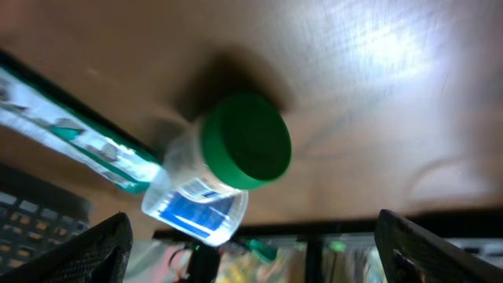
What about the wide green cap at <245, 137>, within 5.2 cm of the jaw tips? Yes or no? No
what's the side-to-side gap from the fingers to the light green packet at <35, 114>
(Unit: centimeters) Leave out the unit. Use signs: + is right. -20.7
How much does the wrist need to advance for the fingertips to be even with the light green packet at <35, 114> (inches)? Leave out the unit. 6.2
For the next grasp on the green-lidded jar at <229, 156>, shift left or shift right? left
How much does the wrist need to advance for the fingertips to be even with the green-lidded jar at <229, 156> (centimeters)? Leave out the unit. 7.0
